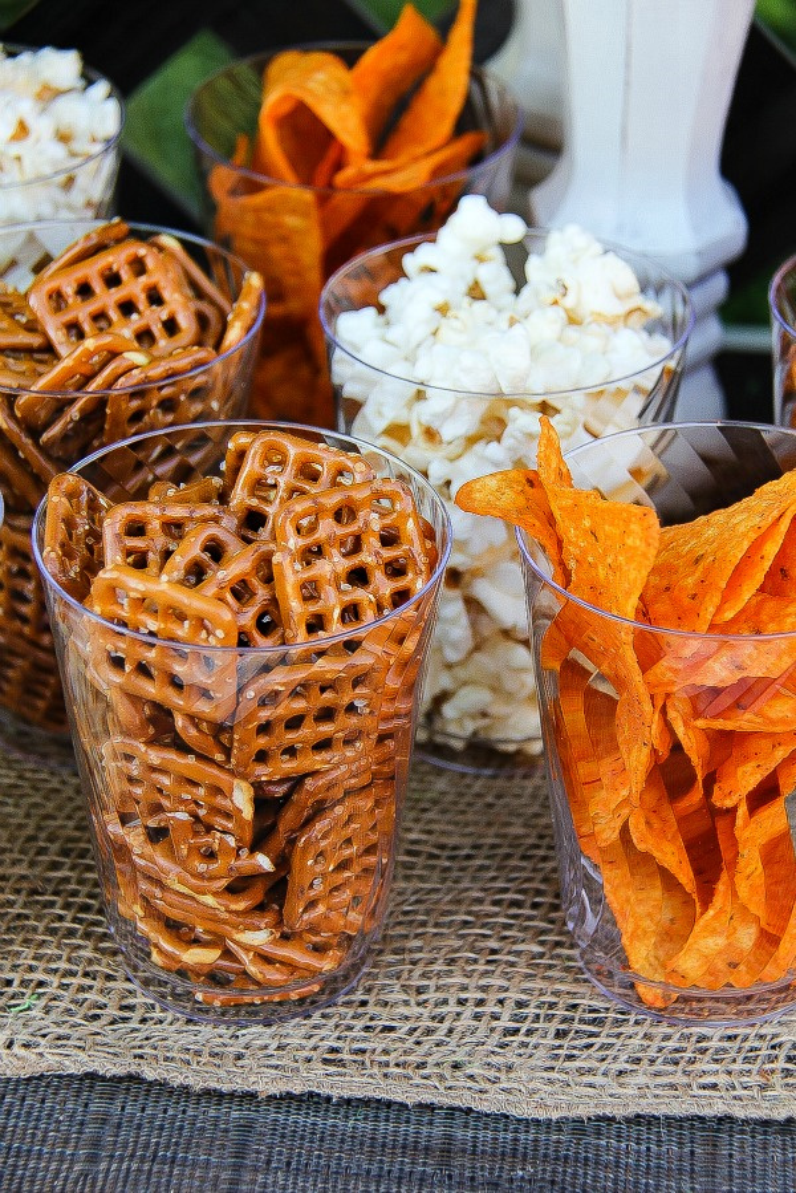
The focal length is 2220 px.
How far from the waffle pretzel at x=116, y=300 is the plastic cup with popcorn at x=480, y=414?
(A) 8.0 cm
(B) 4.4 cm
A
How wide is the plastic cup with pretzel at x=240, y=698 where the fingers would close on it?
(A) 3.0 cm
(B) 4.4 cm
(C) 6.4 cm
C
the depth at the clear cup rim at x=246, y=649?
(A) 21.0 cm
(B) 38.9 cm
B
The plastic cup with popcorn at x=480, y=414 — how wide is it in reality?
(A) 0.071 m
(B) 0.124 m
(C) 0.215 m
A
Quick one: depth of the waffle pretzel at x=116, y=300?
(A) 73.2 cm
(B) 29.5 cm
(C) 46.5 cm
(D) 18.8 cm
C
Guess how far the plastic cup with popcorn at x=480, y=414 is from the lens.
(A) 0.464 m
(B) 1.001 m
A
